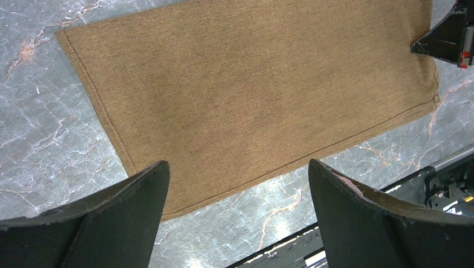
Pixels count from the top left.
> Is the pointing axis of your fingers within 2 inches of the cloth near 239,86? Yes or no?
No.
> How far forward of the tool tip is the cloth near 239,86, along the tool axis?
Roughly 15.6 centimetres.
